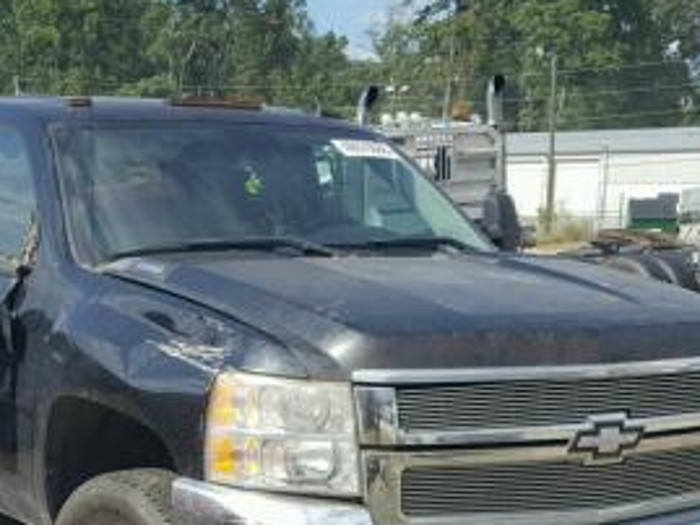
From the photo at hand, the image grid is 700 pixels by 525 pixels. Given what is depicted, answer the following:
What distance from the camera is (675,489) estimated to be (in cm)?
464

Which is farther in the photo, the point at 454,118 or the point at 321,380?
the point at 454,118

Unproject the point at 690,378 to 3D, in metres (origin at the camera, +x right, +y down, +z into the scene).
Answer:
(0.99, 0.34, 4.61)

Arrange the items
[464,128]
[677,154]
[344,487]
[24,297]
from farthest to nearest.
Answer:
[677,154], [464,128], [24,297], [344,487]

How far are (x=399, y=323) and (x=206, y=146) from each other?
5.57ft

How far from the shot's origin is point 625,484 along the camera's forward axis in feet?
14.6

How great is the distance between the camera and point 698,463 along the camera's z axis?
471 cm

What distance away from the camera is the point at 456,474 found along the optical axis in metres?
4.15

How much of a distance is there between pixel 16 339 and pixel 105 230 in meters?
0.47

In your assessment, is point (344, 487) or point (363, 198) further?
point (363, 198)

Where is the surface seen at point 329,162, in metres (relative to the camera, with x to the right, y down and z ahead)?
(-0.08, -0.37, 5.87)

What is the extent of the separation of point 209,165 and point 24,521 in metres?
1.42

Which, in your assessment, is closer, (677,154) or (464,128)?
(464,128)

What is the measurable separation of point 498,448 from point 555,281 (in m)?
0.93

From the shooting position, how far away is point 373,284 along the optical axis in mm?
4616

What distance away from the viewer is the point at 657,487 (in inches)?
180

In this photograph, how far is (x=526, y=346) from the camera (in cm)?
425

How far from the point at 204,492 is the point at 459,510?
0.69 metres

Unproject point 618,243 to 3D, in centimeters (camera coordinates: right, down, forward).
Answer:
(288, -20, 1716)

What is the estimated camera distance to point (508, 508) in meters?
4.24

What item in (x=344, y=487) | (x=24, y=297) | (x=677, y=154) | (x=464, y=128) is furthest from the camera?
(x=677, y=154)

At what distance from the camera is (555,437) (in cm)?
425

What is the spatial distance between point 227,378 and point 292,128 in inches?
79.0
